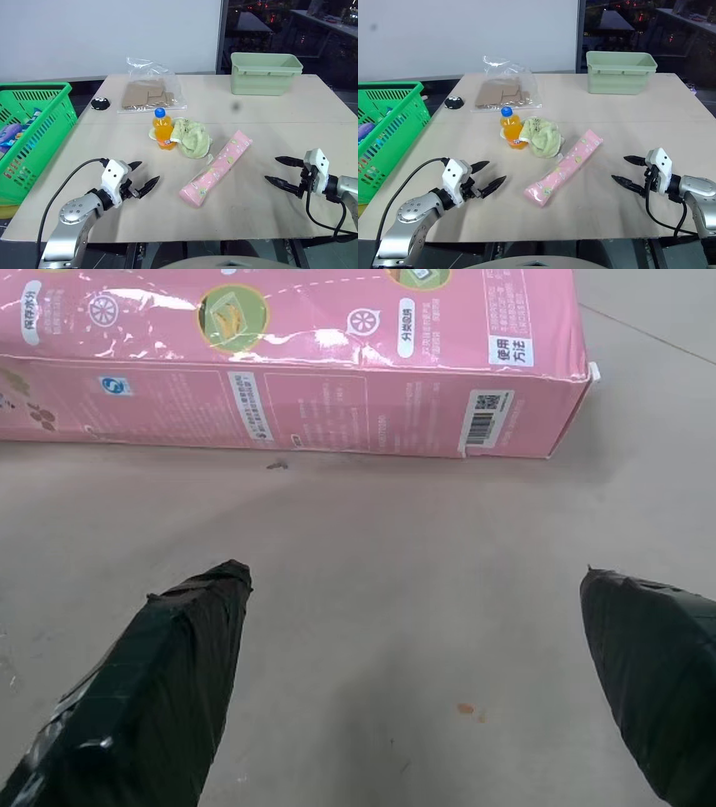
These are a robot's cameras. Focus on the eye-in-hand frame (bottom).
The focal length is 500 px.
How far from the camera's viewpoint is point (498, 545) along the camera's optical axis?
16.8 cm

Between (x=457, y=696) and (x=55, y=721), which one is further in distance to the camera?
(x=457, y=696)

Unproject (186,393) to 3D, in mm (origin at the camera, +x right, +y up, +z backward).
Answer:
(-61, 52, -178)

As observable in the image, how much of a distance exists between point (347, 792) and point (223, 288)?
0.161m

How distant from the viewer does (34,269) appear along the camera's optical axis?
0.566ft

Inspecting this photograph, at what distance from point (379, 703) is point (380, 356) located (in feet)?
0.359

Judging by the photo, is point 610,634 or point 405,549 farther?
point 405,549

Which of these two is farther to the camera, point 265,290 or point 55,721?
point 265,290

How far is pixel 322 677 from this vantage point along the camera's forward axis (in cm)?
14.0

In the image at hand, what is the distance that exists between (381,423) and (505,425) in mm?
45

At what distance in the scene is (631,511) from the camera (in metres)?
0.176

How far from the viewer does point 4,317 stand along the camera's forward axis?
0.168 meters

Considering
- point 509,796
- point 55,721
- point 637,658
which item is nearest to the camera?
point 55,721

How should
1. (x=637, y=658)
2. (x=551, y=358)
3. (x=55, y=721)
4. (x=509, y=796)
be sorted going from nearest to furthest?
(x=55, y=721)
(x=637, y=658)
(x=509, y=796)
(x=551, y=358)

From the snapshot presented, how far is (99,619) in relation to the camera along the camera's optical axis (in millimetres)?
154

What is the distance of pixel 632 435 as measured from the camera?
0.661 feet

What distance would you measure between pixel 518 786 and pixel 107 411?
0.187 m

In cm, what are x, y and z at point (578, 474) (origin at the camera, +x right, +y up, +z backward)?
(8.6, 2.5, -18.9)

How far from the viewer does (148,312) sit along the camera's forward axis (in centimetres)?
16.7

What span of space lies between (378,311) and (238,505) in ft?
0.276

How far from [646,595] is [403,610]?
0.082 meters

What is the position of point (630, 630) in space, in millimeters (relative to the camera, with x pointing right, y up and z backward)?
(46, -16, -82)

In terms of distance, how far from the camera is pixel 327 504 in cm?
18.4
